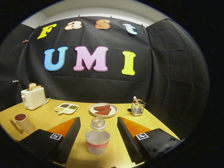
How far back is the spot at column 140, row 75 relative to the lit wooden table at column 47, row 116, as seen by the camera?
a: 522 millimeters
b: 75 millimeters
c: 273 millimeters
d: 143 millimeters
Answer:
a
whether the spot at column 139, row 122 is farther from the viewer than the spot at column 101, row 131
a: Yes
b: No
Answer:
a
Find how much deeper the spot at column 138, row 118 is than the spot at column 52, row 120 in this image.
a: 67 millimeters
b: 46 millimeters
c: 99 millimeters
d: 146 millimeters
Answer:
d
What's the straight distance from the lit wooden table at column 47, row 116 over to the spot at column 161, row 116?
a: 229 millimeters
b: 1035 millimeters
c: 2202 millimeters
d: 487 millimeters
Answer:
b
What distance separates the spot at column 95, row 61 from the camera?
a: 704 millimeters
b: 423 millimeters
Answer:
a
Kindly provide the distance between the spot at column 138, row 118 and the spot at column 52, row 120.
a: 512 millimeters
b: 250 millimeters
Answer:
a
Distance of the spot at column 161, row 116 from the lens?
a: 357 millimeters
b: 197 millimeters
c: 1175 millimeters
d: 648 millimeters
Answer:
d
